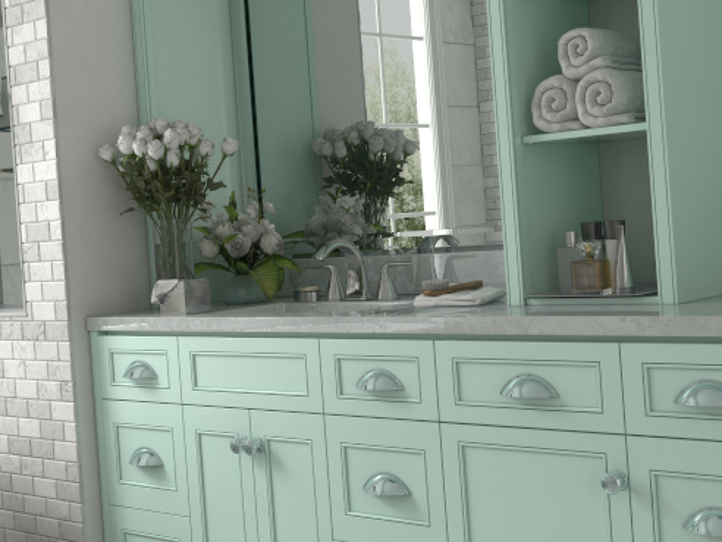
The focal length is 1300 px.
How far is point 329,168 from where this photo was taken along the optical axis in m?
4.52

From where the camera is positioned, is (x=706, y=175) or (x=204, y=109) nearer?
(x=706, y=175)

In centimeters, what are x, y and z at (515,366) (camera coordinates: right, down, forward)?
(38, 23, 321)

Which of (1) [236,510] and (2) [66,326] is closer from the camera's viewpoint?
(1) [236,510]

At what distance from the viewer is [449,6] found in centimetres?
413

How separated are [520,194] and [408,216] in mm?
840

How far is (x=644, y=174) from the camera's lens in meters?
3.73

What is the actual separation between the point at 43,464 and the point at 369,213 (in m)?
1.40

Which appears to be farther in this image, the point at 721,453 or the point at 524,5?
the point at 524,5

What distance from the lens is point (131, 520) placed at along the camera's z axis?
167 inches

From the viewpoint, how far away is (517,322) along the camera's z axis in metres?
3.18

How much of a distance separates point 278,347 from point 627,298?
101cm

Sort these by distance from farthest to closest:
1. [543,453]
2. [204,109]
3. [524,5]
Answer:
[204,109] → [524,5] → [543,453]

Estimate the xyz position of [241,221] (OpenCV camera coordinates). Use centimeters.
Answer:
(-41, -17, 441)

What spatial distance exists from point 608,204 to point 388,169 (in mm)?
834

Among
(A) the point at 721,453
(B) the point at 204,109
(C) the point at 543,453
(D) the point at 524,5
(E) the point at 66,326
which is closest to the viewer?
(A) the point at 721,453

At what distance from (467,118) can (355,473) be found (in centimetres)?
122

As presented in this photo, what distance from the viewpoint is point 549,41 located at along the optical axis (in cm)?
364

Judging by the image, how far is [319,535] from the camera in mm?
3680

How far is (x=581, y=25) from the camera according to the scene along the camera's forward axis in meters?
3.78

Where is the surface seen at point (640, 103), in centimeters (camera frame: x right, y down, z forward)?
(72, -43, 339)

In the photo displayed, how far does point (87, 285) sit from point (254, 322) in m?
0.82

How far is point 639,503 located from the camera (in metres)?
3.01
